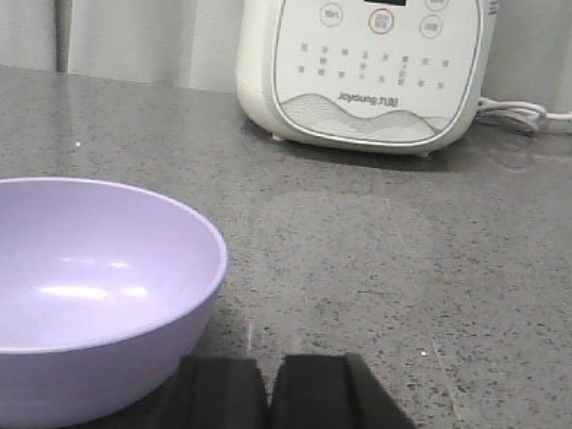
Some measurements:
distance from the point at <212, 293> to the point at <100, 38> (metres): 0.532
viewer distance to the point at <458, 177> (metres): 0.577
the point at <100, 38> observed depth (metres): 0.717
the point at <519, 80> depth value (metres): 0.742
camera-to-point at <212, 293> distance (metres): 0.253
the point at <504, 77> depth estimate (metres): 0.739
